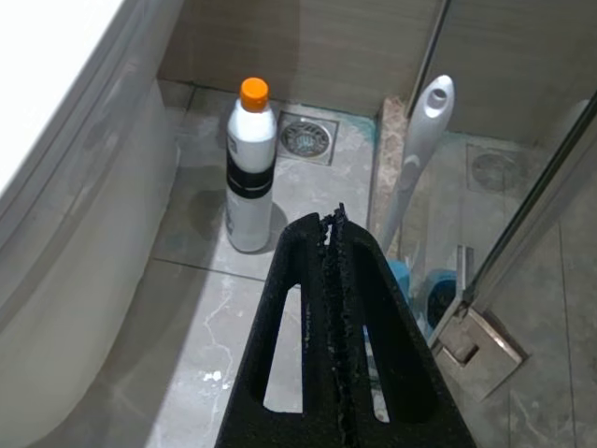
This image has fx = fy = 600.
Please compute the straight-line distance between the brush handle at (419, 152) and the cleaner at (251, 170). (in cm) 28.2 centimeters
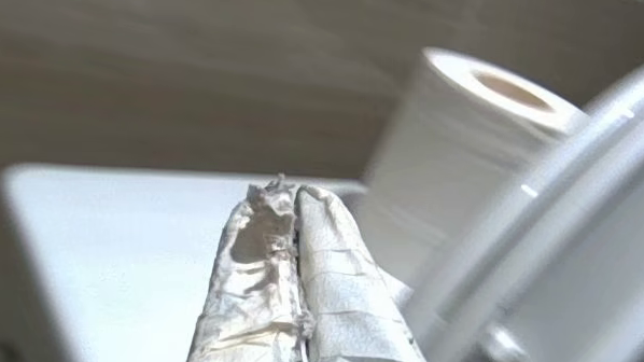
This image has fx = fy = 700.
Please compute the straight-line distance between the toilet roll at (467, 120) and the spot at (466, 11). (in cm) 28.5 centimeters
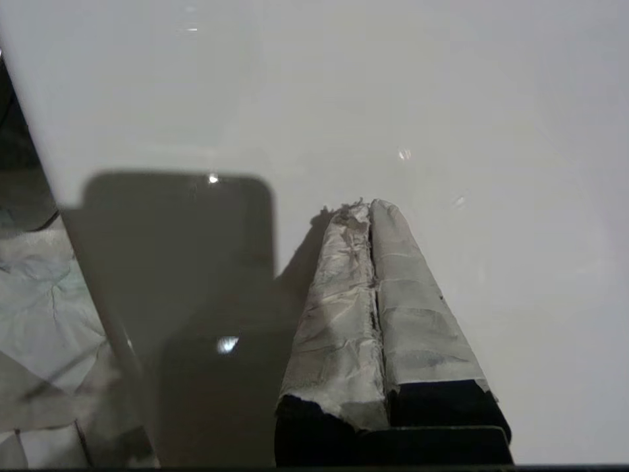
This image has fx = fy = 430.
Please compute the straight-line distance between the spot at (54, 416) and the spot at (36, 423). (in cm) 2.3 centimeters
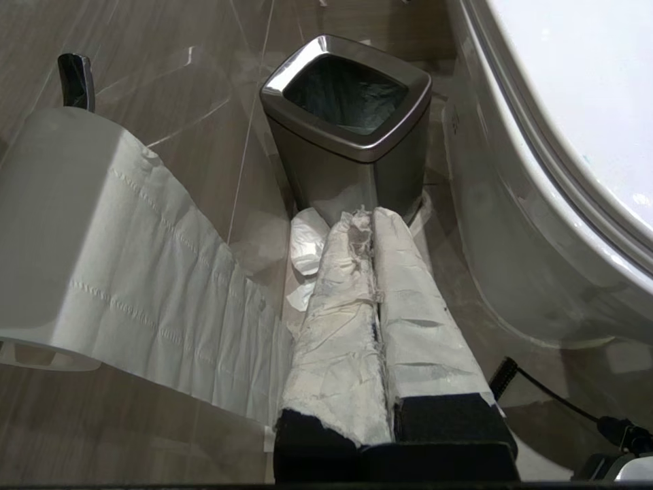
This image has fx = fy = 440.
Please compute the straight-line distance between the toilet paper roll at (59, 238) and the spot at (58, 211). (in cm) 1.2 centimeters
